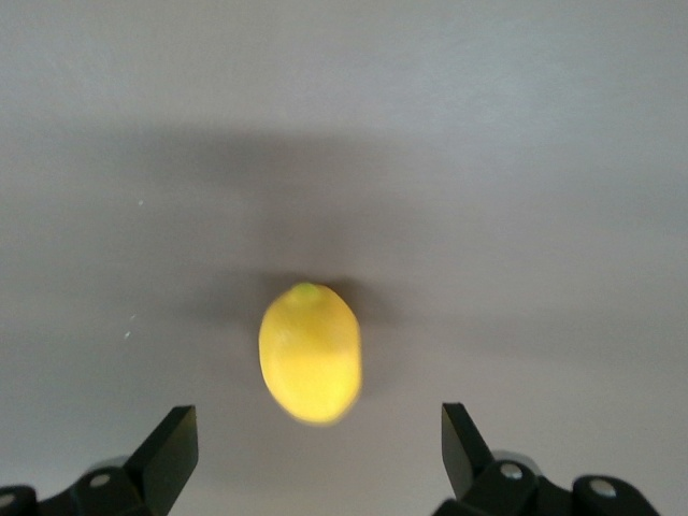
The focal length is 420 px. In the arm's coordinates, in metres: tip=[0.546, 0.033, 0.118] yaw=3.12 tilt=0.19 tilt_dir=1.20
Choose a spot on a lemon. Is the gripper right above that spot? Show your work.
Lemon: pixel (309, 339)
Going straight down, the gripper lands at: (335, 324)
Offset right in the image ≈ -0.015 m
Offset up in the image ≈ -0.004 m
Image right, in the arm's axes = (cos(yaw), sin(yaw)) = (cos(3.12), sin(3.12)) = (-1.000, 0.022)
Image up, in the arm's axes = (-sin(yaw), cos(yaw)) = (-0.022, -1.000)
Move = offset right * image right + offset up * image up = -0.015 * (-1.000, 0.022) + (-0.004) * (-0.022, -1.000) = (0.015, 0.004) m
Target = tip + move = (0.546, 0.033) + (0.015, 0.004) = (0.561, 0.037) m
Distance to move = sqrt(0.015^2 + 0.004^2) = 0.016 m
Lined up (within 0.02 m)? 0.016 < 0.02, so yes
